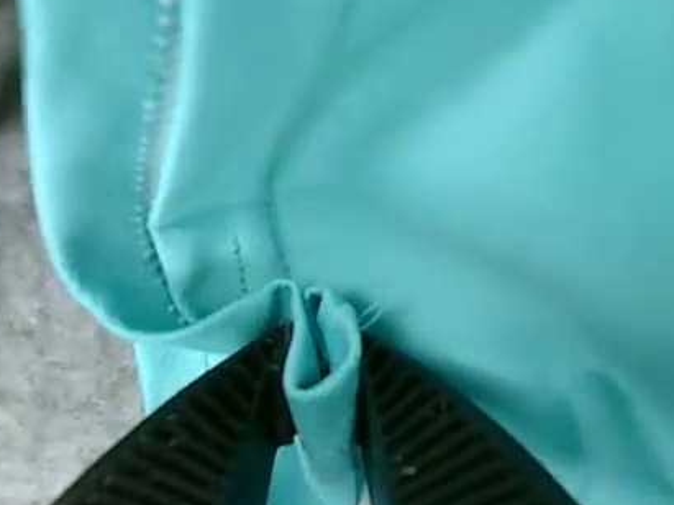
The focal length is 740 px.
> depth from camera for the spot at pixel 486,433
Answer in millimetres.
100
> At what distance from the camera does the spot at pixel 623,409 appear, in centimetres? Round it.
13
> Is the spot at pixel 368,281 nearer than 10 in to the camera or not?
Yes.
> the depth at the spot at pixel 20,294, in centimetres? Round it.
13
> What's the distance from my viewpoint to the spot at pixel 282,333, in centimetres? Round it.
12
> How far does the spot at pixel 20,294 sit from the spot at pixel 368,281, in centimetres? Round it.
6
